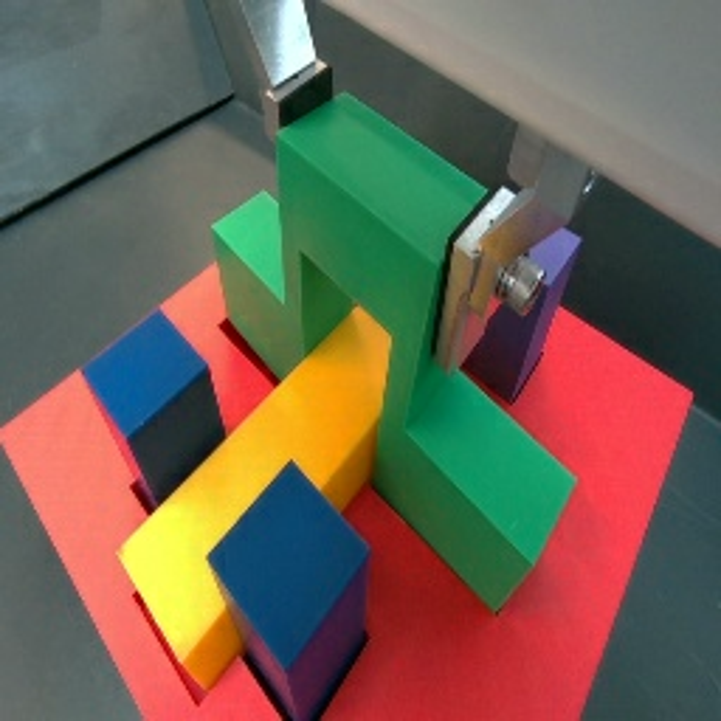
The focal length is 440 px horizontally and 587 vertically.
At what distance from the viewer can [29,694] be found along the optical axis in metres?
0.19

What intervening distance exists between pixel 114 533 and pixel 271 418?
0.07m

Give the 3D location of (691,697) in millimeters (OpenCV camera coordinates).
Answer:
(149, 112, 192)

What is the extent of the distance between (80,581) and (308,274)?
0.394ft

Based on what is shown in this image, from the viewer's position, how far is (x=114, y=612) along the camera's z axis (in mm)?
156

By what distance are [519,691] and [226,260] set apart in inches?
6.53

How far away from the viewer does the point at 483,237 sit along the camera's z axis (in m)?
0.10

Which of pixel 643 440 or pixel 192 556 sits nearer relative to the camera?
pixel 192 556

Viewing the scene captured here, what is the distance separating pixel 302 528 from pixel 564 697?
4.00 inches

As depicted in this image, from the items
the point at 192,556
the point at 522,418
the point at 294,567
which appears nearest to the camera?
the point at 294,567

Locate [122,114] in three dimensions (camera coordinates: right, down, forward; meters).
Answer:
(-0.214, -0.171, 0.404)

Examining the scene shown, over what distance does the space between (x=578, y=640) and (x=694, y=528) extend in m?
0.13

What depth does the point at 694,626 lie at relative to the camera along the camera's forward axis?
0.21 meters

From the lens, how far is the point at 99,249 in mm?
342

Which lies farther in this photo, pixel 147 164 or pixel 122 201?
pixel 147 164

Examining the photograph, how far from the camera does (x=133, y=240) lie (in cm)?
34.7

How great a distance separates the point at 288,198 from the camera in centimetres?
13.8

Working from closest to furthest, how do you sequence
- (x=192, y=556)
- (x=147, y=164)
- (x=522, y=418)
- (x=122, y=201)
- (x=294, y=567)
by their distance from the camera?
(x=294, y=567)
(x=192, y=556)
(x=522, y=418)
(x=122, y=201)
(x=147, y=164)

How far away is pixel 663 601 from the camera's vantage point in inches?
8.37

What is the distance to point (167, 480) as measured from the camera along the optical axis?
154 millimetres

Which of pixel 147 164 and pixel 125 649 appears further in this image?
pixel 147 164

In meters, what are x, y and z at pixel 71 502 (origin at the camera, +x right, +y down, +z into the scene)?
(-0.114, 0.044, 0.177)

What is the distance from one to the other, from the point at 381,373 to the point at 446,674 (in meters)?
0.08
